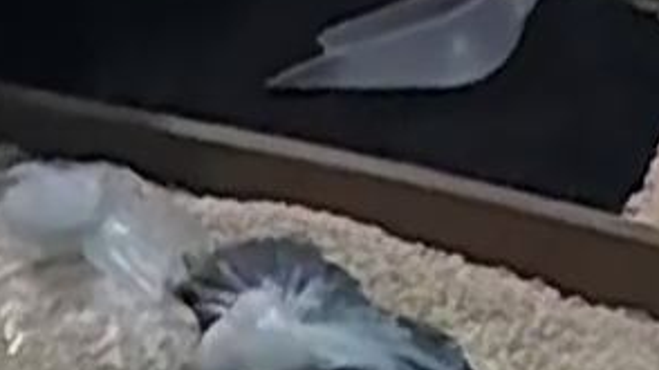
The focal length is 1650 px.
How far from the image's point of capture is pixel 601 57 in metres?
1.11

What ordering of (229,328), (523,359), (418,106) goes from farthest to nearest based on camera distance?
(418,106), (523,359), (229,328)

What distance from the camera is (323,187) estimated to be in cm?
93.0

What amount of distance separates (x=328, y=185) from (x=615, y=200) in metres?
0.21

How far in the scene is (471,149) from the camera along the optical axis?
106.5 centimetres

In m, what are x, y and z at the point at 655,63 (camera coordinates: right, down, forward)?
(0.223, -0.083, 1.122)

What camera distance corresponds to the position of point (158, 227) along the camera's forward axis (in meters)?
0.78

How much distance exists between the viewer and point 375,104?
42.54 inches

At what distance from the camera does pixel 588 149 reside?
105.3 cm

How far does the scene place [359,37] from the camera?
3.645 ft

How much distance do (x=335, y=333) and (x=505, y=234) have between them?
222 millimetres

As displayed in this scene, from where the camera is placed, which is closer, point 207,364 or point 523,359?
point 207,364

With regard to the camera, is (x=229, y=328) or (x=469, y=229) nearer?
(x=229, y=328)

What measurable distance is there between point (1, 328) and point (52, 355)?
0.140ft

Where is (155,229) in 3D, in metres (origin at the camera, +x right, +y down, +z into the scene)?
(-0.080, 0.021, 0.774)

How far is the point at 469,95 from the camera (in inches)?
42.20

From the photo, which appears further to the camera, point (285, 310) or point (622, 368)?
point (622, 368)

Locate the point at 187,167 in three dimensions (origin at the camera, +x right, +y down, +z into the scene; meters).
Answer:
(-0.082, -0.010, 0.963)

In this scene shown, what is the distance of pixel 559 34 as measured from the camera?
110.1 cm

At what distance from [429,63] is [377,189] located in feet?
0.67

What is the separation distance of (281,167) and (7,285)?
214mm

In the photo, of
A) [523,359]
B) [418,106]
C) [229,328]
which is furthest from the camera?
[418,106]

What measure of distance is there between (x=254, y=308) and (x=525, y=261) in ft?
0.84
